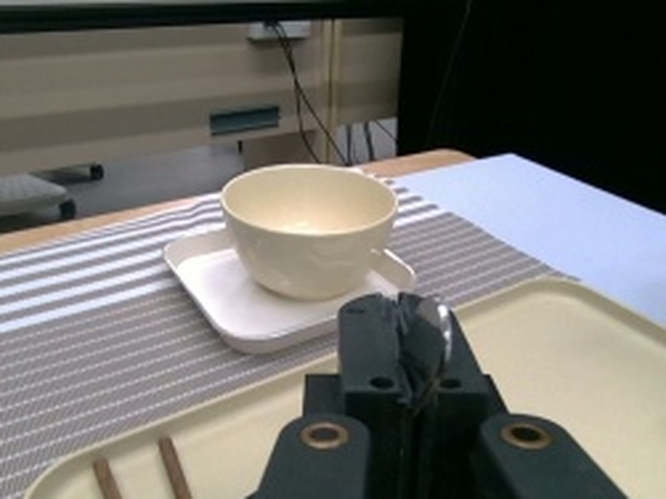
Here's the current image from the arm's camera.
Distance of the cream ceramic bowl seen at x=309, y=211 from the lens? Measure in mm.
Depth: 446 millimetres.

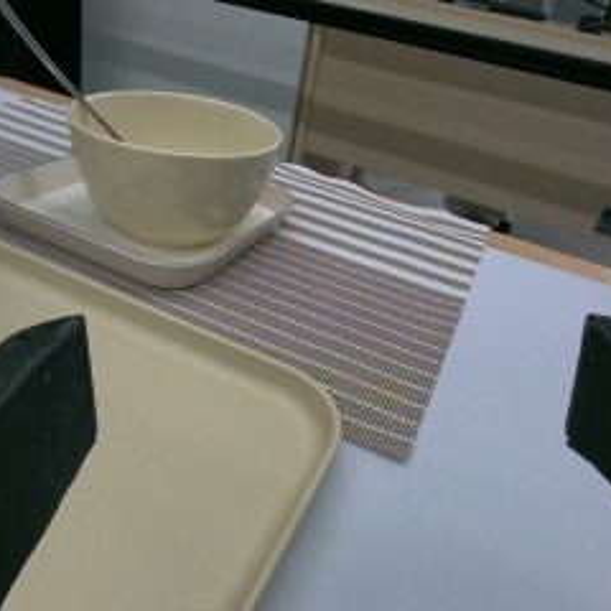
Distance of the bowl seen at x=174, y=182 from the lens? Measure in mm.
Depth: 277 millimetres.

